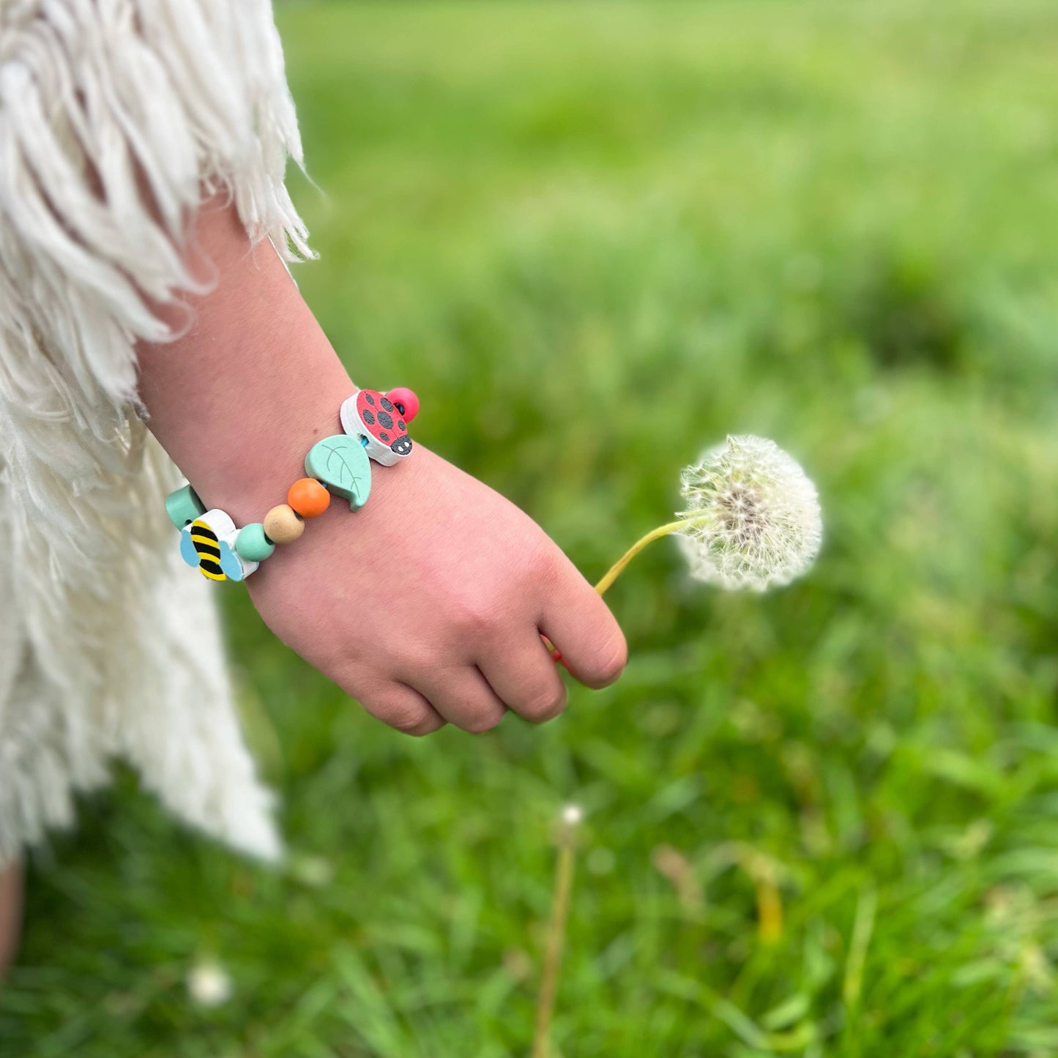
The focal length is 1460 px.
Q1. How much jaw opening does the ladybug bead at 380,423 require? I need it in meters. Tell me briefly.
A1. Approximately 0.017 m.

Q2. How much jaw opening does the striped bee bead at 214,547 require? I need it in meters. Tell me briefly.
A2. Approximately 0.017 m.

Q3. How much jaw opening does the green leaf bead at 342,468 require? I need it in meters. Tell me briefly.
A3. Approximately 0.012 m.

